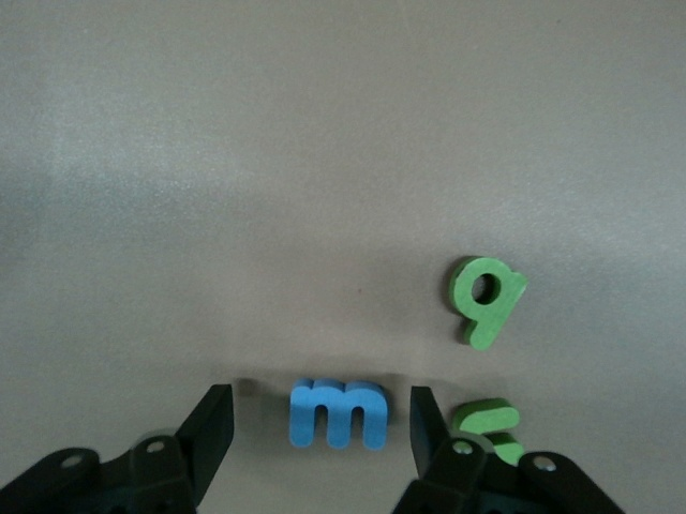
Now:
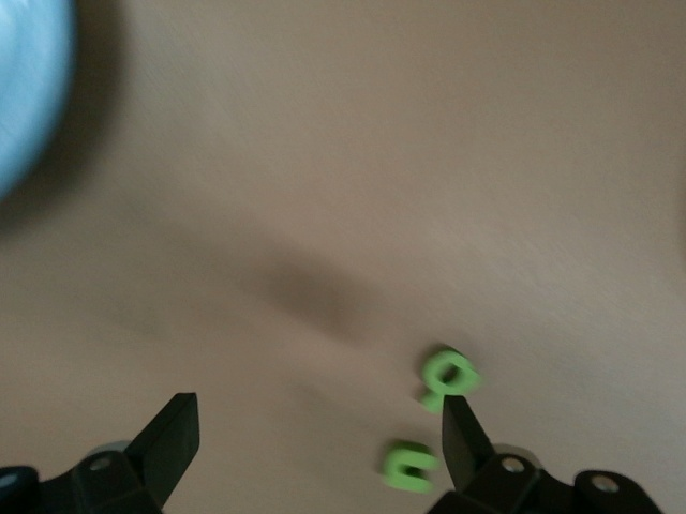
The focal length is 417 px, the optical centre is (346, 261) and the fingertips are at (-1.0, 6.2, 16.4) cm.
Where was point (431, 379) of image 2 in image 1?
[464, 305]
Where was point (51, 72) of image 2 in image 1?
out of view
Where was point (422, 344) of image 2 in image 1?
[443, 262]
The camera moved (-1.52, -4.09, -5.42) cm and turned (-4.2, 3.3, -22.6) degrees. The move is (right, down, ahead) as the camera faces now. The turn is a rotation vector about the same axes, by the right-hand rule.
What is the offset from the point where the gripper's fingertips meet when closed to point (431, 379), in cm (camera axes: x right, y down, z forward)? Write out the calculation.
Match in image 1: (464, 305)
Lens distortion: small
Without the rotation = (464, 305) rotated by (4.2, -3.3, 22.6) degrees = (419, 311)
Shift in y = 311 - 379 = -68 px
Pixels from centre = 311 - 261 = 50 px
Depth = (focal length * move down - pixels from centre * move ahead) / shift = (417 * (-4.09) - 50 * (-5.42)) / (-68) = (-1705.53 - (-271)) / (-68) = -1434.53 / (-68) = 21.1 cm
Right of the camera = (x - centre x) * depth / focal length = (431 - 346) * 21.1 / 417 = 4.3 cm
Down from the camera = (y - centre y) * depth / focal length = (379 - 261) * 21.1 / 417 = 6.0 cm
Offset = (right, down, depth) - fingertips = (4.3, 6.0, 21.1) - (-1.0, 6.2, 16.4) = (5.3, -0.2, 4.7) cm
Would closing now pinch that exact spot? no
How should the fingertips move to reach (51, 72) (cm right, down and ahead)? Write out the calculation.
Match in image 1: out of view, so can't triangulate
Depth ~ 17.0 cm
Right of the camera = (x - centre x) * depth / focal length = (51 - 346) * 17.0 / 417 = -12.0 cm
Down from the camera = (y - centre y) * depth / focal length = (72 - 261) * 17.0 / 417 = -7.7 cm
Offset = (right, down, depth) - fingertips = (-12.0, -7.7, 17.0) - (-1.0, 6.2, 16.4) = (-11.0, -13.9, 0.6) cm
Would closing now pinch that exact spot? no
